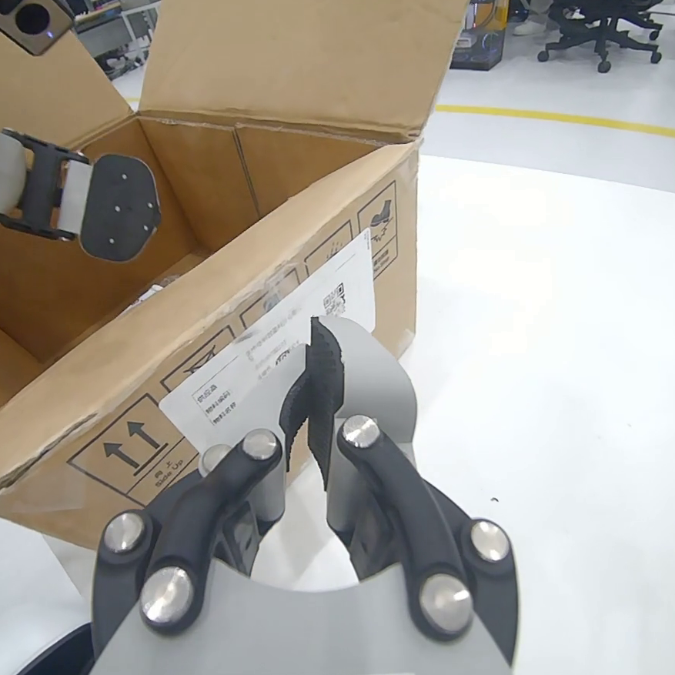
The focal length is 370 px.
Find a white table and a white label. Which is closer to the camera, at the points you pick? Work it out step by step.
White table: at (606, 339), depth ~ 27.2 cm
White label: at (267, 325), depth ~ 16.0 cm
Comparison: 16.0 < 27.2
Answer: white label
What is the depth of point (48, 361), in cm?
38.1
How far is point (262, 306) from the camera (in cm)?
15.2
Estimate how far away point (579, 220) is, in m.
0.357
